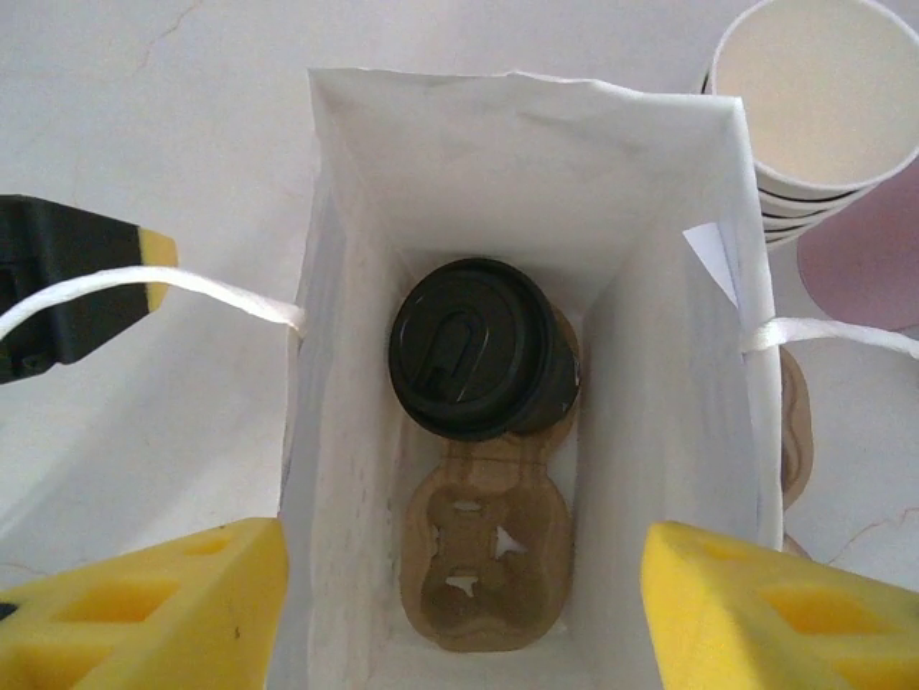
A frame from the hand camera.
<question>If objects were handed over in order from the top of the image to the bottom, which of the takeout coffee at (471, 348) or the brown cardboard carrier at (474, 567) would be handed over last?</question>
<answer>the brown cardboard carrier</answer>
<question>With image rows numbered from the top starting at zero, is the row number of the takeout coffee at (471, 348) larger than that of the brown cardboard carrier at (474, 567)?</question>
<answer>no</answer>
